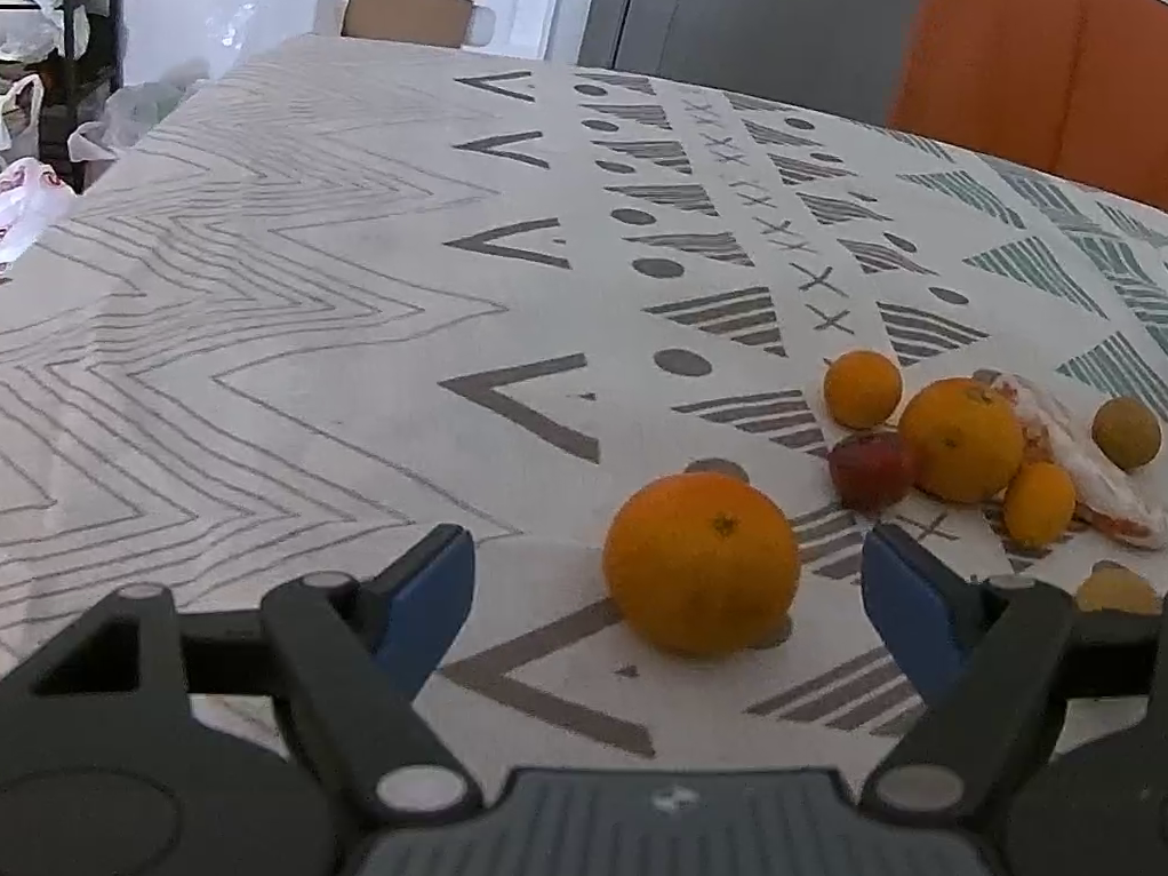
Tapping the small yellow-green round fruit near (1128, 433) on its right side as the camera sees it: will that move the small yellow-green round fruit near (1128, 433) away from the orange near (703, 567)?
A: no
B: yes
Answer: A
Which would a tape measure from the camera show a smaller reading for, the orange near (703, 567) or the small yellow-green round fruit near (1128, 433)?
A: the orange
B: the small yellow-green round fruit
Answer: A
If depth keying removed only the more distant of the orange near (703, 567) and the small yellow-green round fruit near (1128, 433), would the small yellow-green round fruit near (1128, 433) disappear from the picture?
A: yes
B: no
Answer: A
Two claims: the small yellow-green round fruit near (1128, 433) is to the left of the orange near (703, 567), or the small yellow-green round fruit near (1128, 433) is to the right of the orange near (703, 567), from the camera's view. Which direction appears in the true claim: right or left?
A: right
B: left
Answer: A
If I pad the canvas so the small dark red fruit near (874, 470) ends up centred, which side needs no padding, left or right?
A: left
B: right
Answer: A
